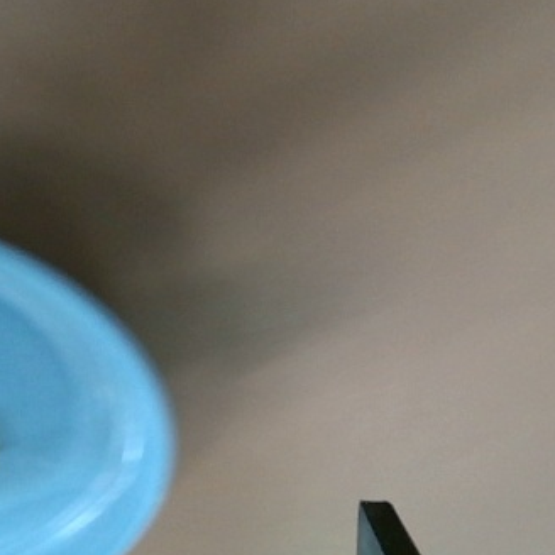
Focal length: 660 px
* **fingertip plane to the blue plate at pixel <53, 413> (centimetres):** 6
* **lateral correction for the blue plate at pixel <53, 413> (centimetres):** left: 4
